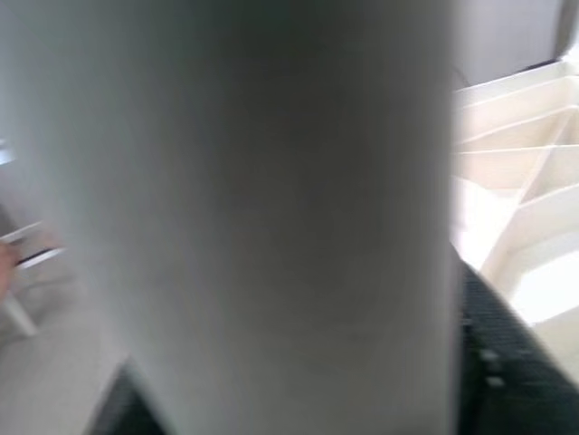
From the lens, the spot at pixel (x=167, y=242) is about 6.2 cm away.
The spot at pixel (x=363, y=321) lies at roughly 6.3 cm from the camera.
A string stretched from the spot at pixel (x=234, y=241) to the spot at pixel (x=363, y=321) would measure 2.6 cm.
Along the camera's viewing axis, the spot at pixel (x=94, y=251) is 6.6 cm out.
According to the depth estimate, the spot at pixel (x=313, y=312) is 6.3 cm from the camera.
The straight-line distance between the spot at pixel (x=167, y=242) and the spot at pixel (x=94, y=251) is 1.5 cm.
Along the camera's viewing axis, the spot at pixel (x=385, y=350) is 6.5 cm out.
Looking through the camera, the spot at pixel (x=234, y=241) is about 6.1 cm away.
